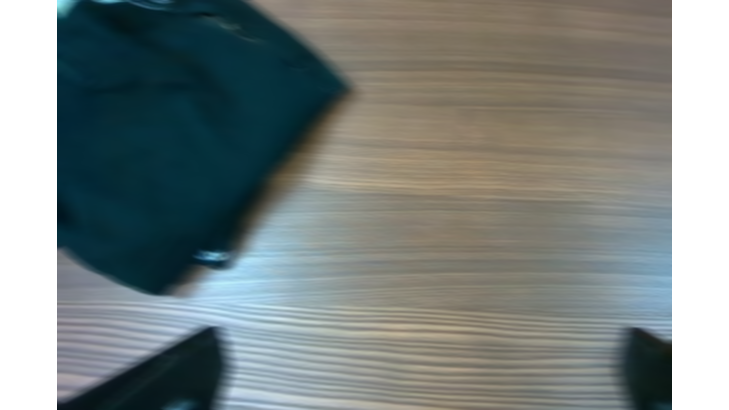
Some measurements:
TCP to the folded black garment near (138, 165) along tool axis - 25.1 cm
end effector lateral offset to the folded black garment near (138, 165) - 24.5 cm left
